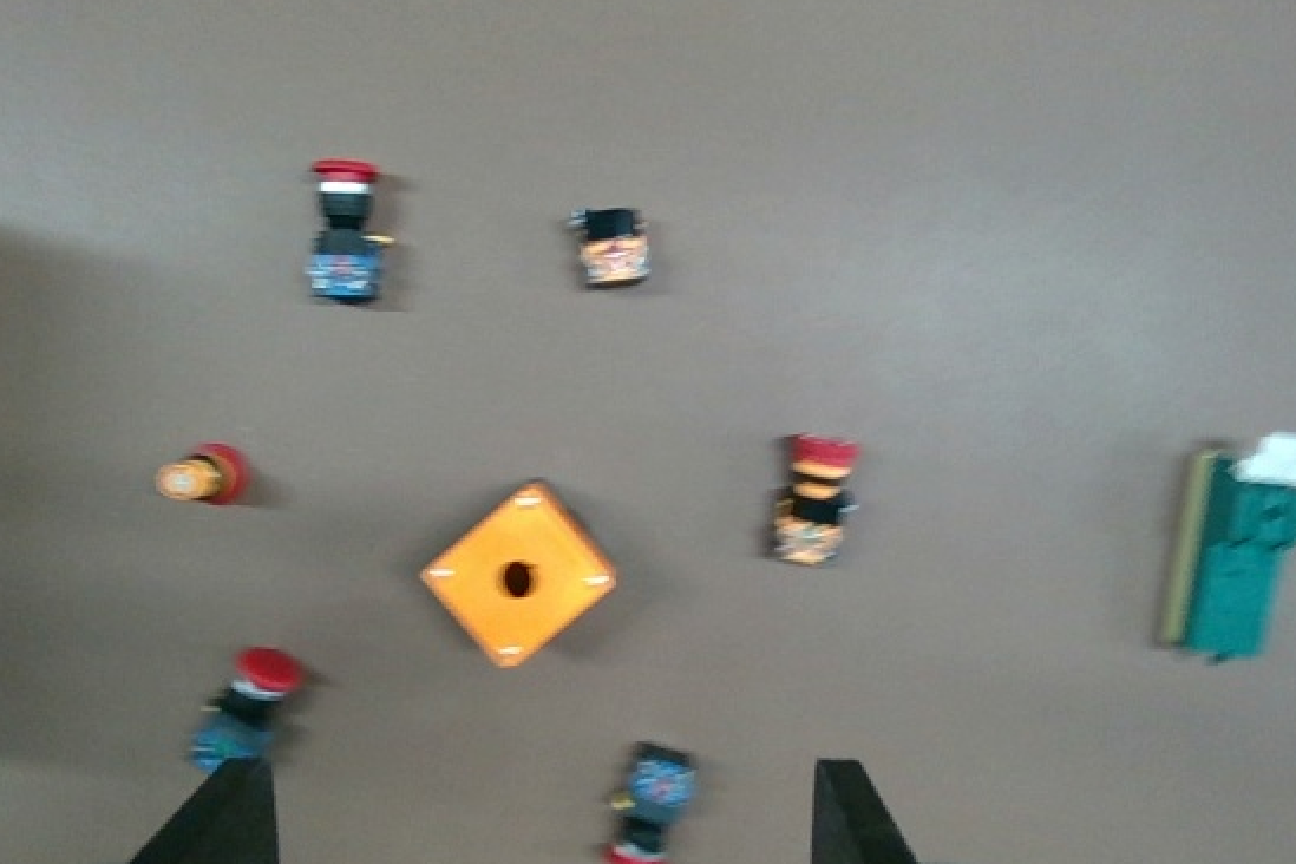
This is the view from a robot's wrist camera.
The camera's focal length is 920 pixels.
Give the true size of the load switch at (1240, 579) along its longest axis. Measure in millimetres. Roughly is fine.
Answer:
136 mm
